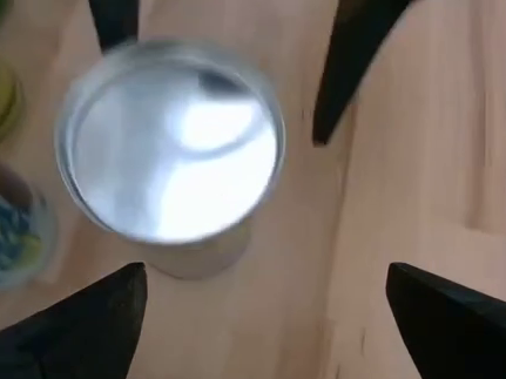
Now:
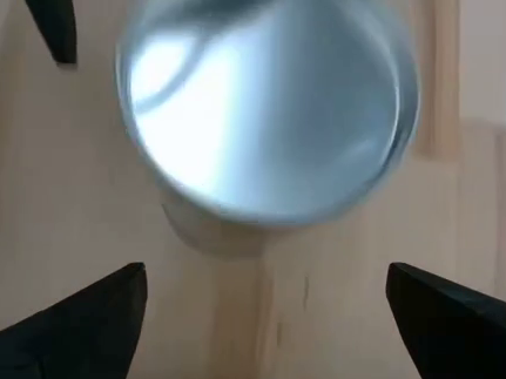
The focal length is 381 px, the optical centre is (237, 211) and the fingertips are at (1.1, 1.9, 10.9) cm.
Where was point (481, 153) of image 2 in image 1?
out of view
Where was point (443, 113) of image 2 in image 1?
[491, 188]
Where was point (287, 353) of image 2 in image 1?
out of view
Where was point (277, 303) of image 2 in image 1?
[336, 346]
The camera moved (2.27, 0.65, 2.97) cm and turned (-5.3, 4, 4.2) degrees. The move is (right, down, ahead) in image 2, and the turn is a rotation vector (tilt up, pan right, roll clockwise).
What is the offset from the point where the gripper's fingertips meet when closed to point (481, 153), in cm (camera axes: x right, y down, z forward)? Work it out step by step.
Match in image 1: out of view, so can't triangulate
Depth by eye ~ 19.4 cm
Right of the camera ~ 12.6 cm
Down from the camera ~ -3.0 cm
Offset = (right, down, depth) - fingertips = (12.6, -3.0, 19.4) - (1.1, 1.9, 10.9) = (11.5, -4.9, 8.5) cm
Between the fingers? no
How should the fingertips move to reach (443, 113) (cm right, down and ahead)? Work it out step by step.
Match in image 1: (491, 188)
Lens distortion: small
With the camera's turn undone = (491, 188) rotated by (5.3, -4, -4.2) degrees = (453, 137)
Shift in y = 137 - 113 = 24 px
Pixels from centre = 137 - 211 = -74 px
Depth = (focal length * move down - pixels from centre * move ahead) / shift = (381 * 0.65 - (-74) * 2.97) / 24 = (247.65 - (-219.78)) / 24 = 467.43 / 24 = 19.5 cm
Right of the camera = (x - centre x) * depth / focal length = (443 - 237) * 19.5 / 381 = 10.5 cm
Down from the camera = (y - centre y) * depth / focal length = (113 - 211) * 19.5 / 381 = -5.0 cm
Offset = (right, down, depth) - fingertips = (10.5, -5.0, 19.5) - (1.1, 1.9, 10.9) = (9.4, -6.9, 8.6) cm
Between the fingers? no
